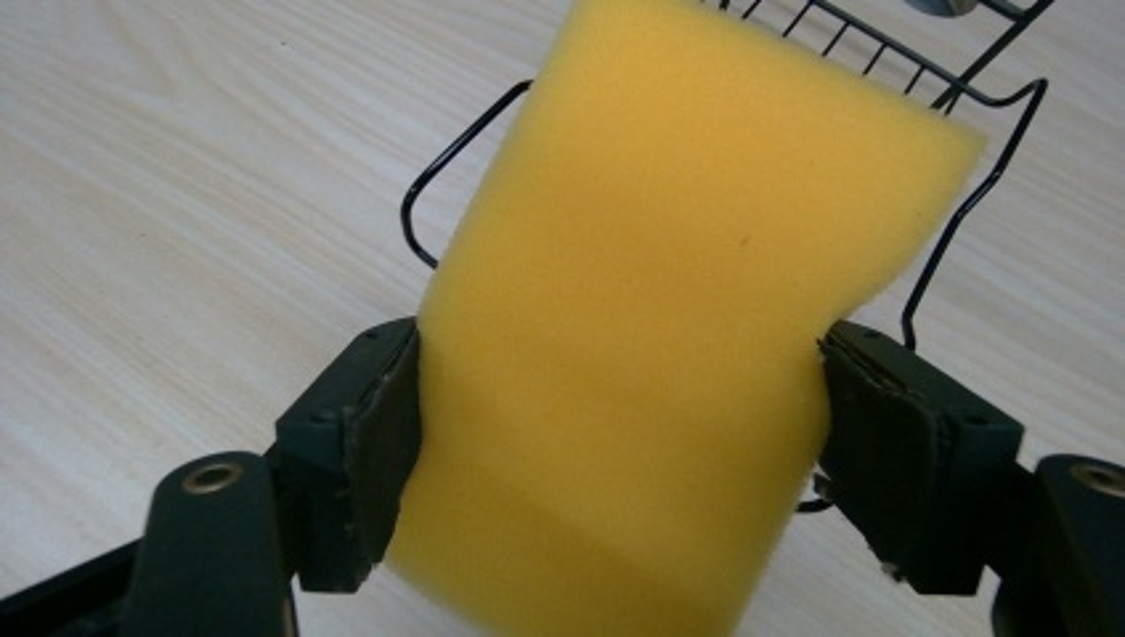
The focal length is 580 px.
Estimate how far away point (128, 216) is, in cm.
22.3
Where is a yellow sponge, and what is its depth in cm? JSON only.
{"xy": [720, 187], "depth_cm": 8.8}
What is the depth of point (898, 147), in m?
0.088
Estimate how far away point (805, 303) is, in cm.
8.9
